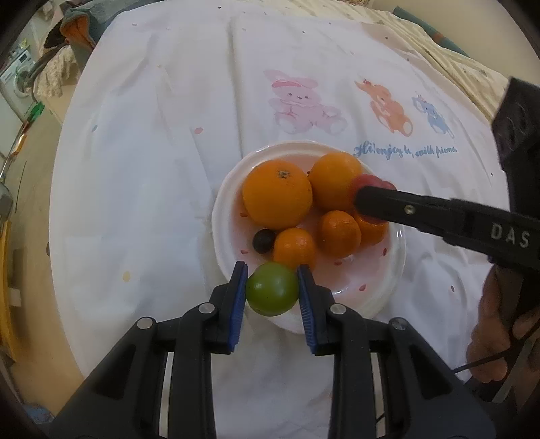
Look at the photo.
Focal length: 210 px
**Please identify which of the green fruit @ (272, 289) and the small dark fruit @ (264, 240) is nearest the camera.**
the green fruit

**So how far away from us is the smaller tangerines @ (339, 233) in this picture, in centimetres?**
17.1 centimetres

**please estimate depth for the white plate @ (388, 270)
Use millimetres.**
183 millimetres

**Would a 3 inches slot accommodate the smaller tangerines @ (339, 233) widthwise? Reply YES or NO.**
YES

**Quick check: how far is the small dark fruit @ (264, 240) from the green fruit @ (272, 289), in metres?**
0.076 metres

